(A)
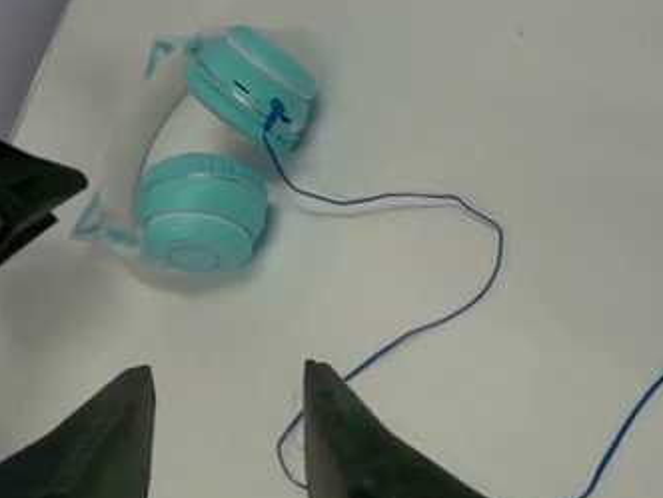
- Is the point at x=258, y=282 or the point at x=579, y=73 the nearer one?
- The point at x=579, y=73, by the look of it.
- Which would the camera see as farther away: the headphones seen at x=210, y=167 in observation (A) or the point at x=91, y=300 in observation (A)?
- My answer is the point at x=91, y=300 in observation (A).
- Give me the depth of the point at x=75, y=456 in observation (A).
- Its depth is about 0.093 m.
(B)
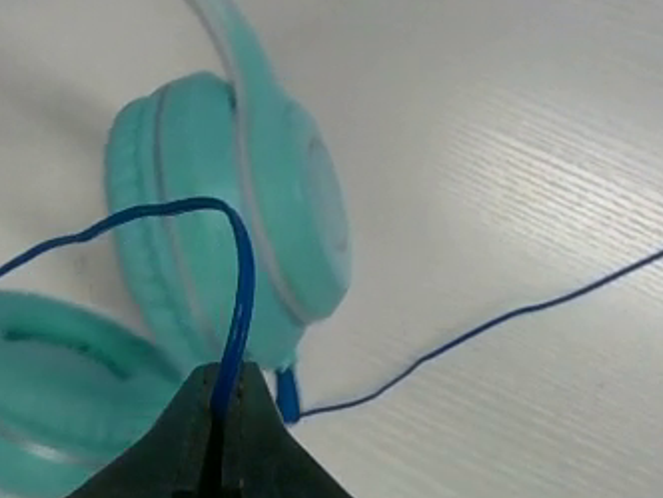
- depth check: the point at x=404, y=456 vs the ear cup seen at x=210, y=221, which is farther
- The farther one is the point at x=404, y=456.
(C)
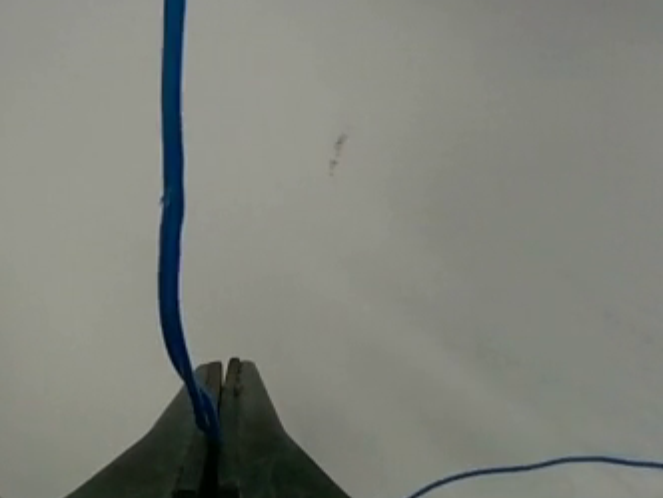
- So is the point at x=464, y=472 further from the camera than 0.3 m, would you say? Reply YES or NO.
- NO
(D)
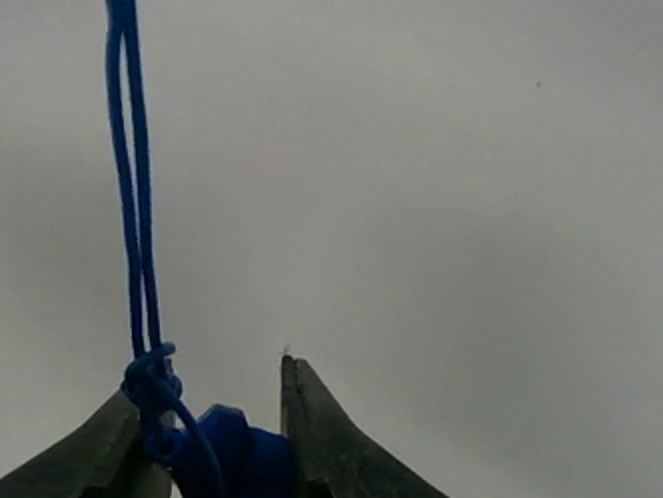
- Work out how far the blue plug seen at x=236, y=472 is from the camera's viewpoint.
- I'd estimate 0.122 m.
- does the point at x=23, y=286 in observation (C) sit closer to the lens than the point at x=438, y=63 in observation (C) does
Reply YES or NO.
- NO
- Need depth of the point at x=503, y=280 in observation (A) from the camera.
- Roughly 0.408 m from the viewpoint.
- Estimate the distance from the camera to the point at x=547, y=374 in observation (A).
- Roughly 0.379 m from the viewpoint.
